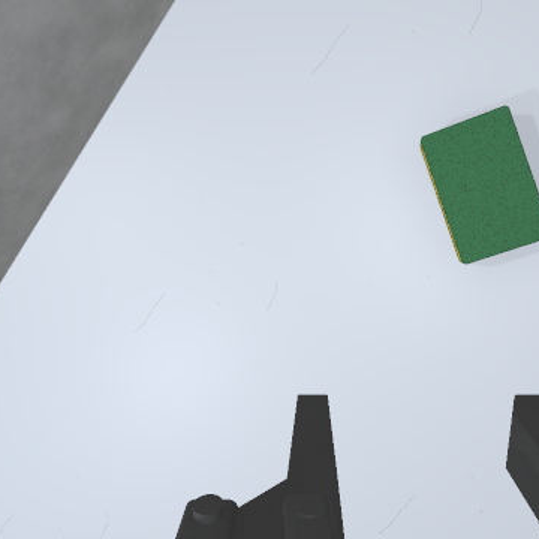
The lateral shift required before the jaws line up with the sponge is 0.093 metres to the right.
With the gripper as reference, the surface at x=532, y=3 sits to the right.
The surface at x=532, y=3 lies at roughly 0.349 metres from the camera.
